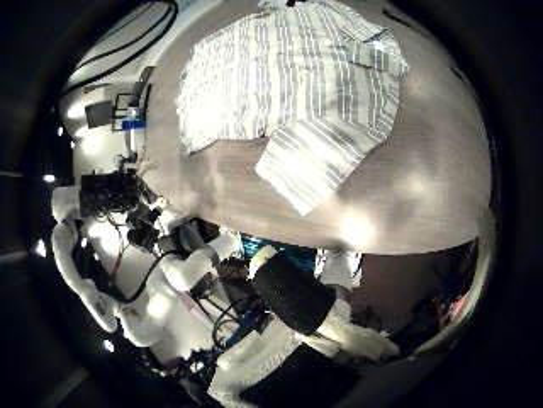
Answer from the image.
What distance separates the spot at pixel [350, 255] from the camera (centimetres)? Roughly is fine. 33
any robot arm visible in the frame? Yes, there's a white robot arm on the left side.
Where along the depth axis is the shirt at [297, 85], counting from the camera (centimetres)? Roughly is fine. 20
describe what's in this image A fisheye view of a striped, light-colored shirt lying on a wood-look table, with white robot arm parts, cables and black equipment around the left and bottom.
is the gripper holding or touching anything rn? Nothing that I can see.
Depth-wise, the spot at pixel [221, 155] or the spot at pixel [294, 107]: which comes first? spot at pixel [294, 107]
